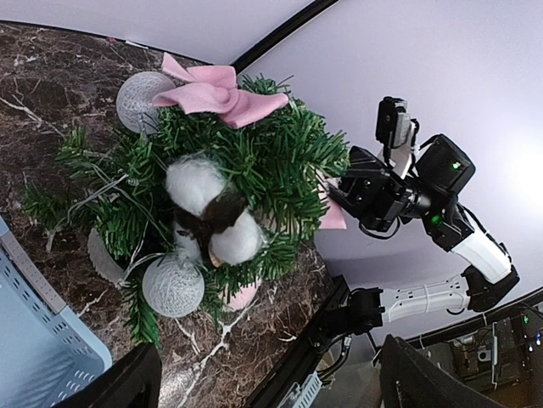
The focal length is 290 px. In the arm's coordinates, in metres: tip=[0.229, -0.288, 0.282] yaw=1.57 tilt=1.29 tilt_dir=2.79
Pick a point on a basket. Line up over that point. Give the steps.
Basket: at (52, 356)
Going straight down, the gripper lands at: (81, 368)
Gap right in the image ≈ -0.025 m
Gap up in the image ≈ 0.004 m
Image right, in the arm's axes = (cos(yaw), sin(yaw)) = (cos(1.57), sin(1.57)) = (0.001, 1.000)
Image up, in the arm's axes = (-sin(yaw), cos(yaw)) = (-1.000, 0.001)
Move = gap right × image right + gap up × image up = -0.025 × (0.001, 1.000) + 0.004 × (-1.000, 0.001) = (-0.004, -0.025) m
Goal = tip + move = (0.229, -0.288) + (-0.004, -0.025) = (0.225, -0.313) m
Distance to move = √((-0.004)² + (-0.025)²) = 0.025 m
Lined up already (within 0.02 m)? 0.025 ≥ 0.02, so no
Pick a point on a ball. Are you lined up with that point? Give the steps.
Ball: at (137, 112)
Going straight down, the gripper lands at: (81, 368)
Gap right in the image ≈ -0.065 m, after correcting for the viewing angle (in raw pixels, the point is right of the landing spot)
Gap up in the image ≈ 0.152 m
Image right, in the arm's axes = (cos(yaw), sin(yaw)) = (cos(1.57), sin(1.57)) = (0.001, 1.000)
Image up, in the arm's axes = (-sin(yaw), cos(yaw)) = (-1.000, 0.001)
Move = gap right × image right + gap up × image up = -0.065 × (0.001, 1.000) + 0.152 × (-1.000, 0.001) = (-0.152, -0.065) m
Goal = tip + move = (0.229, -0.288) + (-0.152, -0.065) = (0.077, -0.353) m
Distance to move = √((-0.152)² + (-0.065)²) = 0.165 m
Lined up (within 0.02 m)? 0.165 ≥ 0.02, so no
